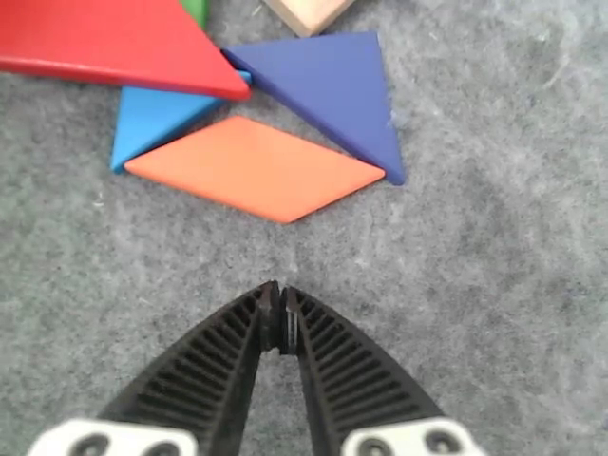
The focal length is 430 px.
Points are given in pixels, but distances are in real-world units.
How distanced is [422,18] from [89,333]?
148 mm

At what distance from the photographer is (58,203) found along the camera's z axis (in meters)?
0.127

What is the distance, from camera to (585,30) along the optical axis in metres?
0.162

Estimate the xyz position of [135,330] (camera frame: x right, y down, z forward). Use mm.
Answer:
(-49, 32, 129)

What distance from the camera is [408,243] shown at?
0.145 m

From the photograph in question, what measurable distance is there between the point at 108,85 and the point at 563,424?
0.190 meters

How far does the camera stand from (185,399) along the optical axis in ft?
0.282

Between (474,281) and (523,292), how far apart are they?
0.019 metres

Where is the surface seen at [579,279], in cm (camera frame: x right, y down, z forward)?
(10.1, 2.1, 15.7)

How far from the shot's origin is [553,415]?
15.2cm

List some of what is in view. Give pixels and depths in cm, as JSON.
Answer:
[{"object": "grey counter", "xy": [494, 286], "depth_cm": 15.0}]

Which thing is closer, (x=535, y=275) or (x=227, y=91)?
(x=227, y=91)

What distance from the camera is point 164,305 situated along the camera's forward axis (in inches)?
5.14

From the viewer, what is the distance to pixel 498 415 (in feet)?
0.486

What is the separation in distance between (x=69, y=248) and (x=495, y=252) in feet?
0.451

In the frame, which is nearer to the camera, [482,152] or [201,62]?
[201,62]

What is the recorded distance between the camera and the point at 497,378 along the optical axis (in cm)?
14.9
